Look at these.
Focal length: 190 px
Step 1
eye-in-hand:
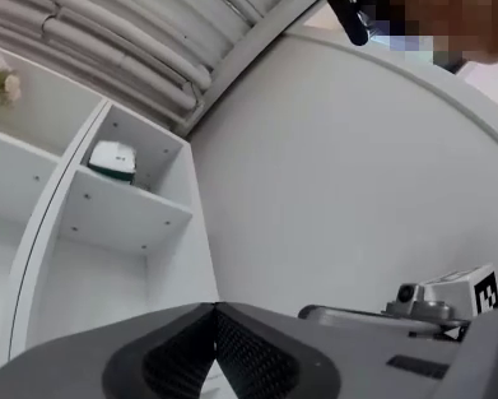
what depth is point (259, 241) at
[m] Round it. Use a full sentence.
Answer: Point (259, 241) has a depth from the camera of 0.71 meters.
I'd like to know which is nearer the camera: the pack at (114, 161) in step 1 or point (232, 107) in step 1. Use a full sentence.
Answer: Between point (232, 107) in step 1 and the pack at (114, 161) in step 1, the nearer to the camera turns out to be the pack at (114, 161) in step 1.
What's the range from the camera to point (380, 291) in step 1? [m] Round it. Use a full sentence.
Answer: Along the camera's viewing axis, point (380, 291) in step 1 is 0.43 meters out.
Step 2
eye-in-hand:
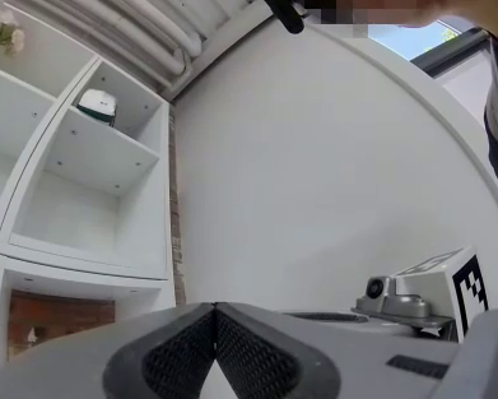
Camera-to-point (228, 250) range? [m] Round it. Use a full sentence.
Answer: The camera is separated from point (228, 250) by 0.69 meters.
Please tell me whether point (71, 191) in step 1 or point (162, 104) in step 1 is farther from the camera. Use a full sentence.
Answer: Looking at point (71, 191) in step 1 and point (162, 104) in step 1, the one further back is point (162, 104) in step 1.
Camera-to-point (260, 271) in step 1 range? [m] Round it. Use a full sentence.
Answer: Along the camera's viewing axis, point (260, 271) in step 1 is 0.66 meters out.
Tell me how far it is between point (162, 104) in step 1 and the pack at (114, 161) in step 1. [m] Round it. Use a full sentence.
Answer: The straight-line distance between point (162, 104) in step 1 and the pack at (114, 161) in step 1 is 0.97 meters.
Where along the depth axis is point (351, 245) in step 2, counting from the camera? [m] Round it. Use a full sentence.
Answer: The distance between the lens and point (351, 245) in step 2 is 0.50 meters.
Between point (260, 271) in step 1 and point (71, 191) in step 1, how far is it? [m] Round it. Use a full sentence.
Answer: Point (71, 191) in step 1 and point (260, 271) in step 1 are 0.60 meters apart.
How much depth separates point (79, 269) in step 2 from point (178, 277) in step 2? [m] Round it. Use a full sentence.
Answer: From the camera, point (178, 277) in step 2 is more distant than point (79, 269) in step 2 by 0.52 meters.
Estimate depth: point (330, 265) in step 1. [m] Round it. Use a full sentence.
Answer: Relative to the camera, point (330, 265) in step 1 sits at a depth of 0.53 meters.
